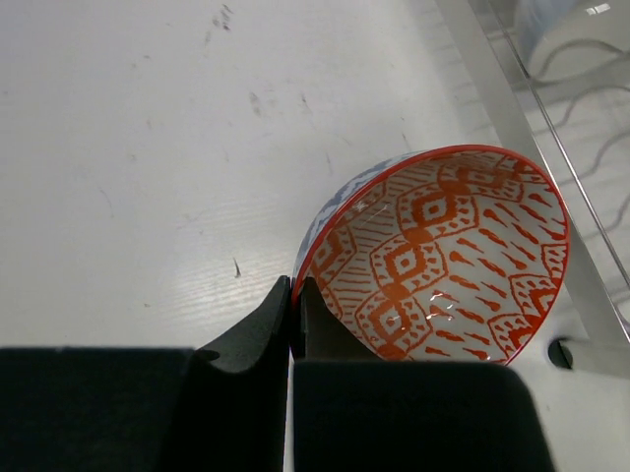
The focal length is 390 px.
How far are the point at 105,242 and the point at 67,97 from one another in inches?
4.97

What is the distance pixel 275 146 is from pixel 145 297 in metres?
0.149

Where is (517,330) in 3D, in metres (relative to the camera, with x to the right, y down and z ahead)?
(0.090, 0.041, 0.170)

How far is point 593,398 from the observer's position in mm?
269

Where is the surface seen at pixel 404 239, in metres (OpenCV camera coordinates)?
(0.042, 0.000, 0.179)

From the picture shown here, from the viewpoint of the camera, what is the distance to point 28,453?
0.097ft

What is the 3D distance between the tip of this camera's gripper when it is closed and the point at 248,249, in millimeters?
143

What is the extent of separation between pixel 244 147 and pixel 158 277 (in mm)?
118

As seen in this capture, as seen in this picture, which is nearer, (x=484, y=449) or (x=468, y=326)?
(x=484, y=449)

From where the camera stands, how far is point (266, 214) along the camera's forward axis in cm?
29.1

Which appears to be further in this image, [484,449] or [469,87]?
[469,87]

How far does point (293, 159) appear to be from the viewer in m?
0.301

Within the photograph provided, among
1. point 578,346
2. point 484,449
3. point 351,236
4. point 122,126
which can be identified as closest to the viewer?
point 484,449

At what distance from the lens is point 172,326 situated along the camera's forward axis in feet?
0.897

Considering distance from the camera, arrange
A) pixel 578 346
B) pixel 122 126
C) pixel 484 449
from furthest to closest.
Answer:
pixel 122 126
pixel 578 346
pixel 484 449

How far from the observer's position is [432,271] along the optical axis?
0.183 metres

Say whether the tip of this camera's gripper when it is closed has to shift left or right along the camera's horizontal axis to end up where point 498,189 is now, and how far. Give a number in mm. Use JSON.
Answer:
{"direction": "right", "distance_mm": 81}

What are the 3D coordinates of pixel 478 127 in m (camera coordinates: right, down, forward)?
(0.134, -0.090, 0.310)

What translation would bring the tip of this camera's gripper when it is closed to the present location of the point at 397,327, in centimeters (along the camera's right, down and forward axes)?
(4.5, 2.4, 3.1)

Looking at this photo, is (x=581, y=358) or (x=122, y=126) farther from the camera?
(x=122, y=126)

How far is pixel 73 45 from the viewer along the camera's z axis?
1.037 feet

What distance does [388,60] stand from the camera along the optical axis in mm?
321

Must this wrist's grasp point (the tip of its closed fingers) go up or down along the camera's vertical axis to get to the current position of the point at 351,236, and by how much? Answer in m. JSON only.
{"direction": "up", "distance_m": 0.019}

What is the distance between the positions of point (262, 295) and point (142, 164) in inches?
5.45

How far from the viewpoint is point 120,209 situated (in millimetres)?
290

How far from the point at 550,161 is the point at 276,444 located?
321 millimetres

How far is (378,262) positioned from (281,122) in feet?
0.569
